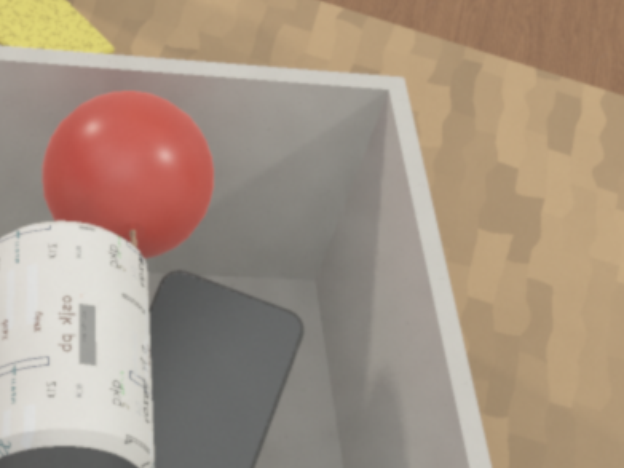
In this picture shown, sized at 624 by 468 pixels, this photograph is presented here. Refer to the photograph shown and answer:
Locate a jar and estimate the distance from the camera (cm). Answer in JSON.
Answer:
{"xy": [59, 387], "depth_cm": 57.3}

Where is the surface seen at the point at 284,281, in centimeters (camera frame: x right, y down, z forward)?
(-1.7, 2.9, 85.7)

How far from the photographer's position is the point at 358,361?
76.7 cm

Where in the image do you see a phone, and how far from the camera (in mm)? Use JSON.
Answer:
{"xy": [198, 435], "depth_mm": 643}

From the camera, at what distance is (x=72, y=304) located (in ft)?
1.956

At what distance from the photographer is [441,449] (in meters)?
0.636

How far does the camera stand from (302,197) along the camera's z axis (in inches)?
31.48

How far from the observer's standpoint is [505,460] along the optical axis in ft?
2.679

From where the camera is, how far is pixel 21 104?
2.342ft

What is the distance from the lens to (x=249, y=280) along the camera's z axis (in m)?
0.852

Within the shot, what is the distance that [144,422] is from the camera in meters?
0.593
